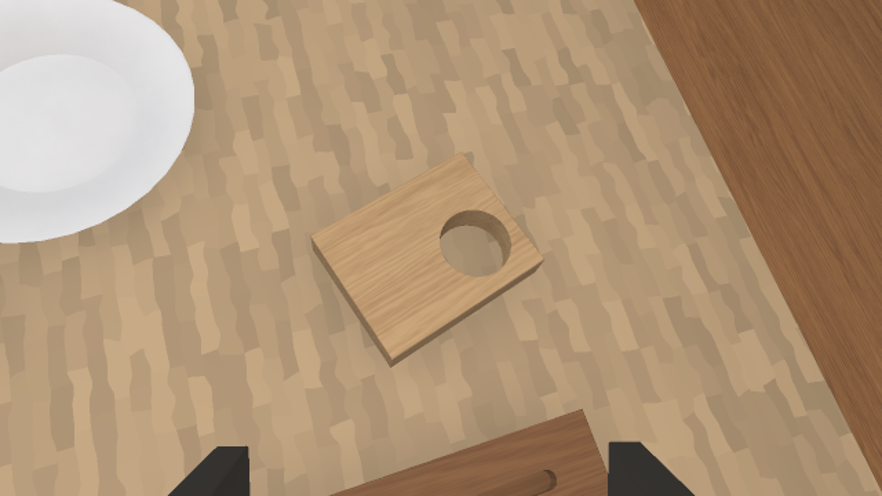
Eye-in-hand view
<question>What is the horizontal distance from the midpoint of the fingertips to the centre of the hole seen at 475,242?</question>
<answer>14.6 centimetres</answer>
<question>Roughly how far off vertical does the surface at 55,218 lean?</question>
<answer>69 deg</answer>
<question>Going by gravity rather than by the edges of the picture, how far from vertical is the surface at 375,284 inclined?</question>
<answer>90 deg</answer>
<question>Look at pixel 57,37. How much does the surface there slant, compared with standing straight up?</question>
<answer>67 deg</answer>
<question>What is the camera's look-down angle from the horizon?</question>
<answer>67 deg</answer>
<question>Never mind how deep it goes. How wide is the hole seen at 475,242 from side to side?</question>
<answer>4.5 centimetres</answer>
